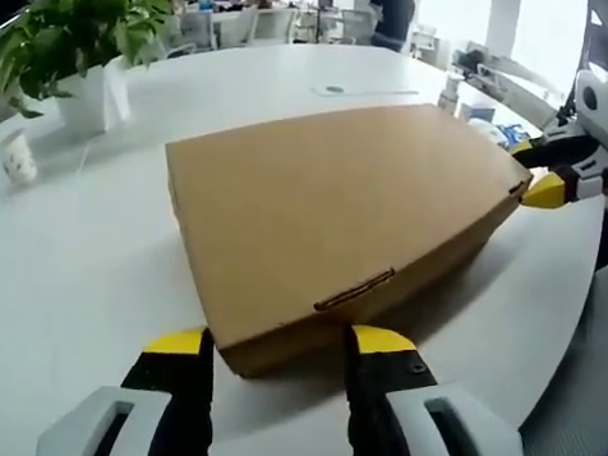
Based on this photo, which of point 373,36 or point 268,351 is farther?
point 373,36

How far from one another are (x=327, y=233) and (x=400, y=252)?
0.036 m

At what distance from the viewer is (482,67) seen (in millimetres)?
3062

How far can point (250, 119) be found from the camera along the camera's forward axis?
0.400 m

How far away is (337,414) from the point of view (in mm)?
148

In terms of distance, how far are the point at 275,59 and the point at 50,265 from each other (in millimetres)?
774

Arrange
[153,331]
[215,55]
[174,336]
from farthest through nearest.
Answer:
[215,55] > [153,331] > [174,336]

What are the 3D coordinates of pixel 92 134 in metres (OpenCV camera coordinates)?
(-0.377, -0.165, 0.356)

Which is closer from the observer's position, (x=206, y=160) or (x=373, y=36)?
(x=206, y=160)

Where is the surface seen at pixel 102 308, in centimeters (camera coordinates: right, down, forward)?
(-16.5, 7.1, 17.3)

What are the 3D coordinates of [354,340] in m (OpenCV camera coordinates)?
(0.021, 0.044, 0.099)

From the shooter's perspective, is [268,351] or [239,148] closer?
[268,351]

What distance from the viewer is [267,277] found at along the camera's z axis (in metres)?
0.108

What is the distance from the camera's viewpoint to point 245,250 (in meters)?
0.116

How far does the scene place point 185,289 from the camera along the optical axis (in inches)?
7.85

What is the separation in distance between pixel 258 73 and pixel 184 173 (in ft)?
1.844

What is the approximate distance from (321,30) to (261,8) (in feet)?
7.391

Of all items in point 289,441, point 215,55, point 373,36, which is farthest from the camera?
point 373,36

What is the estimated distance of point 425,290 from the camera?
217 millimetres

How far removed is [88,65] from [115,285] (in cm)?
34.5

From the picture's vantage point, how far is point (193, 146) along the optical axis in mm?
165

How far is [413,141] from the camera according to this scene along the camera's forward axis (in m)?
0.193

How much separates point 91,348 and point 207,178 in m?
0.167
